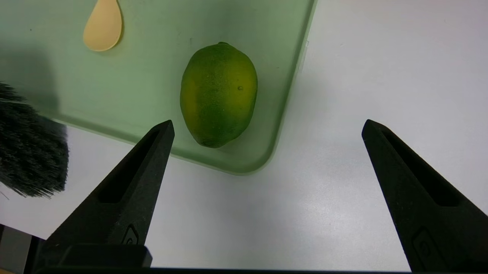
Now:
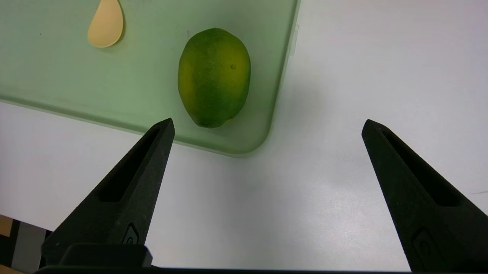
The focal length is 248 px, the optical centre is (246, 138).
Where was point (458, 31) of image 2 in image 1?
[473, 58]
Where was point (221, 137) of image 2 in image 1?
[222, 153]
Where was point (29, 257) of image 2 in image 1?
[16, 258]
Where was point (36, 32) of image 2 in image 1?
[25, 28]
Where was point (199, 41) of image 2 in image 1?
[205, 58]
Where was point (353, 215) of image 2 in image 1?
[353, 238]
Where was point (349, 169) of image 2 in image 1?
[352, 193]
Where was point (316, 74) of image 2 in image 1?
[325, 94]
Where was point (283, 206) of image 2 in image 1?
[283, 226]
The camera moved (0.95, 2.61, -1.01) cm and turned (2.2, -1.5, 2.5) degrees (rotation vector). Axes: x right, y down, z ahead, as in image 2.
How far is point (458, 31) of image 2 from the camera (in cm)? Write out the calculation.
Same point in image 1: (473, 58)
Lens distortion: small
With the camera's turn undone = (473, 58) rotated by (-2.2, 1.5, -2.5) degrees = (479, 57)
Shift in y = 57 - 31 = 26 px
Pixels from centre = 57 - 138 = -81 px
Depth = (focal length * move down - pixels from centre * move ahead) / shift = (248 * 2.61 - (-81) * (-1.01)) / 26 = (647.28 - 81.81) / 26 = 565.47 / 26 = 21.7 cm
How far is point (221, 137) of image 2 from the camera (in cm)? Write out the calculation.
Same point in image 1: (222, 153)
Lens distortion: small
With the camera's turn undone = (222, 153) rotated by (-2.2, 1.5, -2.5) degrees = (229, 163)
Shift in y = 163 - 137 = 26 px
Pixels from centre = 163 - 138 = 25 px
Depth = (focal length * move down - pixels from centre * move ahead) / shift = (248 * 2.61 - 25 * (-1.01)) / 26 = (647.28 - (-25.25)) / 26 = 672.53 / 26 = 25.9 cm
